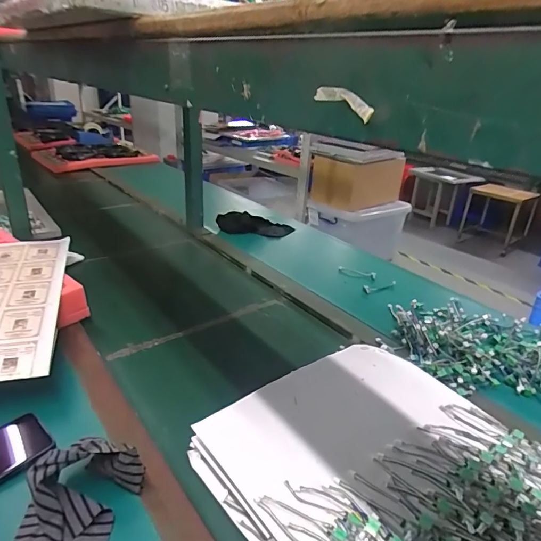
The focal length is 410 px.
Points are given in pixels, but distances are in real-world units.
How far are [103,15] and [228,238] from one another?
0.912m

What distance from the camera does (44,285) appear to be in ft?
2.446

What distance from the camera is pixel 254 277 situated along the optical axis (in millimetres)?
1003

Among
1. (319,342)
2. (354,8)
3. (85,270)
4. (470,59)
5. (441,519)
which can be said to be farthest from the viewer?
(85,270)

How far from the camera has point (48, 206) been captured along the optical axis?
53.85 inches

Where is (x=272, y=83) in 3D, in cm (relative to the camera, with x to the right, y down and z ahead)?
(0.1, -9.6, 21.1)

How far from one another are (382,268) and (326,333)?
1.358ft

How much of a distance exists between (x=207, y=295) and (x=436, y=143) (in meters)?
0.794

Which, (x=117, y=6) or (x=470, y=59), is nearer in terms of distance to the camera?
(x=470, y=59)

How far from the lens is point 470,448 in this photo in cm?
50.4

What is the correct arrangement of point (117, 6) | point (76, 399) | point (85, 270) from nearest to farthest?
1. point (117, 6)
2. point (76, 399)
3. point (85, 270)

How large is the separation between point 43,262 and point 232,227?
585 mm

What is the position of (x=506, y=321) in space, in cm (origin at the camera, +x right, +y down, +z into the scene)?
(48.0, 10.4, 83.7)

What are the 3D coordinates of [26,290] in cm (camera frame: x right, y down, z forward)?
(-43.0, 3.5, 72.6)

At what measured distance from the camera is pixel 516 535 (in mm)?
411

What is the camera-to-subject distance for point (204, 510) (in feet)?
1.550

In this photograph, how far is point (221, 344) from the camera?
751 mm

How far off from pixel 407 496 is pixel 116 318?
1.983ft

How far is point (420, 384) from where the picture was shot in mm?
624

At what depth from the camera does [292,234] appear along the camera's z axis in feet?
4.182

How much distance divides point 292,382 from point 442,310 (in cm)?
45.5

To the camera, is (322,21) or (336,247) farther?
(336,247)

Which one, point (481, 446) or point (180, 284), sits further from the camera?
point (180, 284)
